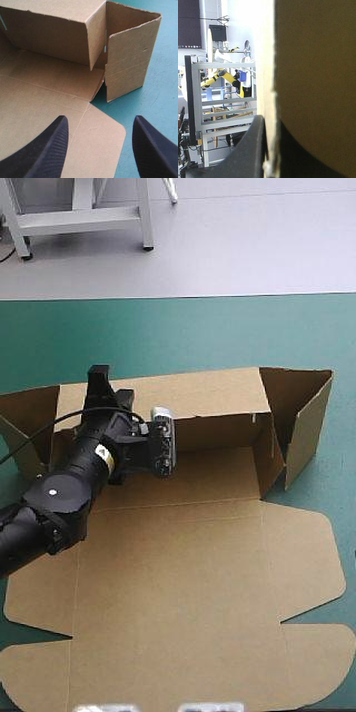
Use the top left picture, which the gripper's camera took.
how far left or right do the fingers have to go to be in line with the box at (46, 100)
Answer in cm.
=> left 12.0
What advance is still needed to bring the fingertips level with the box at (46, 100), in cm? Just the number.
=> 27.8
